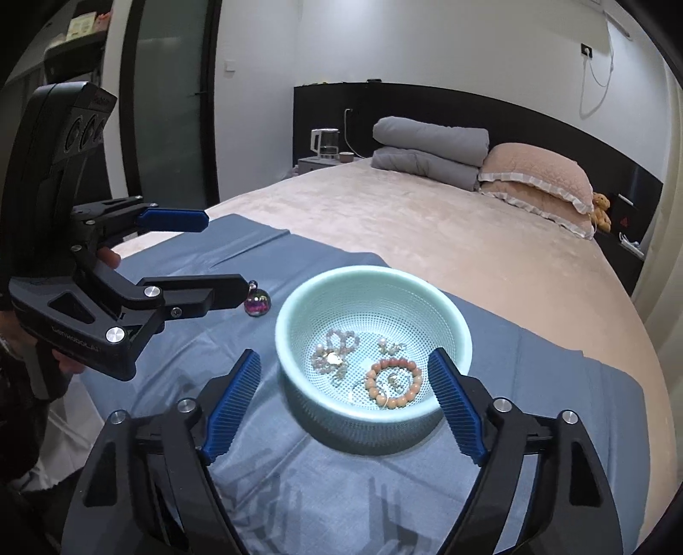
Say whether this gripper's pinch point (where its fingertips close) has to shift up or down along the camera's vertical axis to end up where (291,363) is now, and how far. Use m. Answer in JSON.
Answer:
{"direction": "down", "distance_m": 0.035}

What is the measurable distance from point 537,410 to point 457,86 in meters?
1.818

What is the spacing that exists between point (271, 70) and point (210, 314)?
7.182 ft

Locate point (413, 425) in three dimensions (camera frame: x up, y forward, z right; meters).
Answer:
(-0.156, 0.251, 0.080)

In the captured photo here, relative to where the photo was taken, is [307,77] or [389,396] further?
[307,77]

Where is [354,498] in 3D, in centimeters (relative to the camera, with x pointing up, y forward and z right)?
(-20.0, 18.4, 1.3)

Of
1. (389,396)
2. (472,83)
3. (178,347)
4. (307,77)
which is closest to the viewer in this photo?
(389,396)

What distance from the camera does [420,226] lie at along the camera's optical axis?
0.680 meters

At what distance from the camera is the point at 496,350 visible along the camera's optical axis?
0.331 metres

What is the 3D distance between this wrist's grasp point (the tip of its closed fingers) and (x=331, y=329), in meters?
0.224

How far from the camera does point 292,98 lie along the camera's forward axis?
6.207 feet

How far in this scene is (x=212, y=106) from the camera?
4.453 ft

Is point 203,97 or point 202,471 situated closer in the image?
point 202,471

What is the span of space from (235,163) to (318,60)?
1159mm

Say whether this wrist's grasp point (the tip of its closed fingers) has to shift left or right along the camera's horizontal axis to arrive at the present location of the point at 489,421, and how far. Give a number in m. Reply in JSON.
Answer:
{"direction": "right", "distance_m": 0.050}

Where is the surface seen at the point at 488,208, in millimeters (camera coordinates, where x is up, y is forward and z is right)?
(314, 930, 609)

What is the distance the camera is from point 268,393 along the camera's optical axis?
0.887 ft

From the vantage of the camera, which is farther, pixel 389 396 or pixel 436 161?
pixel 436 161

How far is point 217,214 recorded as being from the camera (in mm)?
711

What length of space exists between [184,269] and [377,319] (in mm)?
390

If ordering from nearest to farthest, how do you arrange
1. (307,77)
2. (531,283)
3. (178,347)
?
1. (178,347)
2. (531,283)
3. (307,77)

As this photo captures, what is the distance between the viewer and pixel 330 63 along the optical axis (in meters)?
1.588

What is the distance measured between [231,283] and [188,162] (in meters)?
1.865

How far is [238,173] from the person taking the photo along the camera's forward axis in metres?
1.837

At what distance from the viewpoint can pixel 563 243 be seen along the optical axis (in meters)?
0.720

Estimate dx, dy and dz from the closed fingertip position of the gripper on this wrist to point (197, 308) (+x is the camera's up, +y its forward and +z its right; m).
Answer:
(0.026, -0.031, -0.061)

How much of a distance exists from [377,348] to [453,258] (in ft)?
1.058
